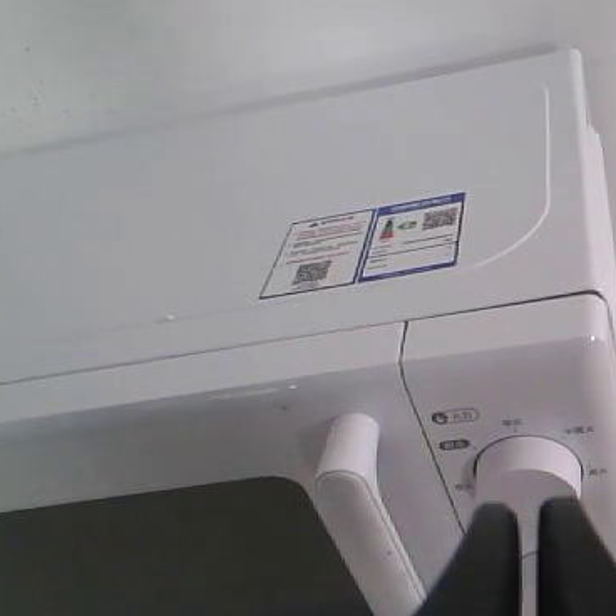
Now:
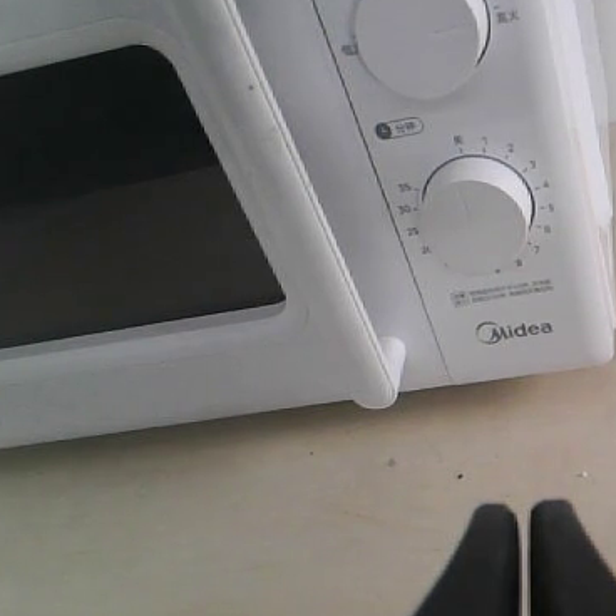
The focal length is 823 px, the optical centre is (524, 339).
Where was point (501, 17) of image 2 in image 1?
[592, 471]
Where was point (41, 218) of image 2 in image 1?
[164, 566]
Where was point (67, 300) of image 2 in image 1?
[178, 614]
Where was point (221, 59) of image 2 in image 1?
[365, 533]
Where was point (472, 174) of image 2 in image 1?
hidden
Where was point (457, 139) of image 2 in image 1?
hidden
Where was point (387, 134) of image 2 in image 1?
hidden
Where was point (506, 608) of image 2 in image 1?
on the gripper
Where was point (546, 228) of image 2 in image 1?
out of view
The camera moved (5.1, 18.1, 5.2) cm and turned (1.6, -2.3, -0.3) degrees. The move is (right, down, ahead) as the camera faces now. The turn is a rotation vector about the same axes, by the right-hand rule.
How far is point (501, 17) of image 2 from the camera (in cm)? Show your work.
Match in image 1: (592, 471)
Lens distortion: small
With the camera's turn undone = (592, 471) rotated by (-1.6, 2.3, 0.3) degrees = (625, 496)
Parallax in y = 496 − 17 = 479 px
Pixels from centre = 496 − 339 = 157 px
Depth = (focal length × move down − pixels from centre × move ahead) / parallax = (823 × 18.1 − 157 × 5.2) / 479 = (14896.3 − 816.4) / 479 = 14079.9 / 479 = 29.4 cm
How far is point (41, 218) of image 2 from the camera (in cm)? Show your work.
Match in image 1: (164, 566)
Lens distortion: small
With the camera's turn undone = (164, 566) rotated by (-1.6, 2.3, 0.3) degrees = (199, 585)
Parallax in y = 585 − 218 = 367 px
Pixels from centre = 585 − 339 = 246 px
Depth = (focal length × move down − pixels from centre × move ahead) / parallax = (823 × 18.1 − 246 × 5.2) / 367 = (14896.3 − 1279.2) / 367 = 13617.1 / 367 = 37.1 cm
